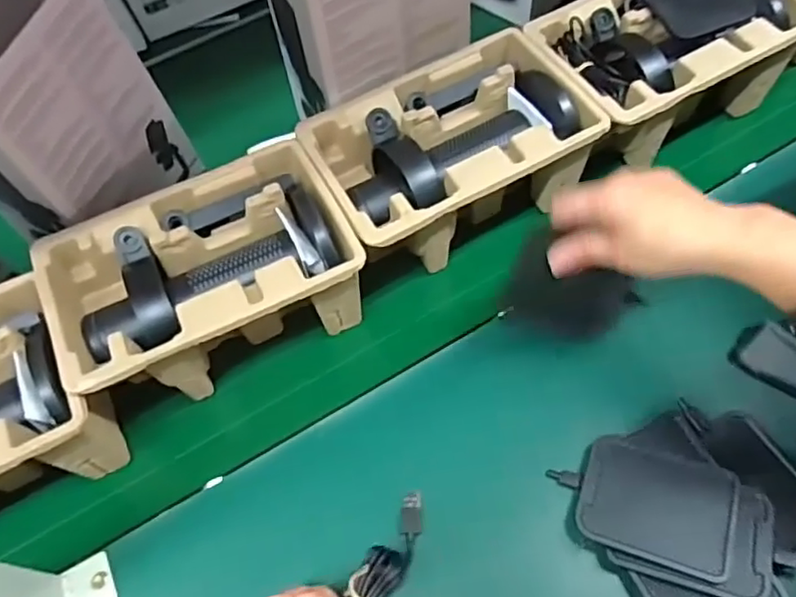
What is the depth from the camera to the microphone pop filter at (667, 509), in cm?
43.4
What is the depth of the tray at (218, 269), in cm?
50.9
